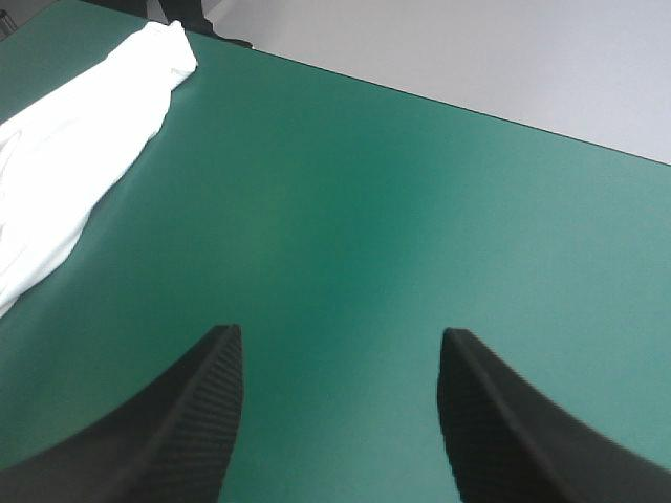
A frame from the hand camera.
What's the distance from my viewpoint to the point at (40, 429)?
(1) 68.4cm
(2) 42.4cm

(2) 42.4cm

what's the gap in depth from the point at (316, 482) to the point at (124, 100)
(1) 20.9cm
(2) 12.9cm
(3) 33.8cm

(1) 20.9cm

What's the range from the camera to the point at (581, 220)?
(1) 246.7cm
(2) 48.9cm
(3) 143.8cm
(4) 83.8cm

(2) 48.9cm

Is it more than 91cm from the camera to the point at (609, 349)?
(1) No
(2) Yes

(1) No

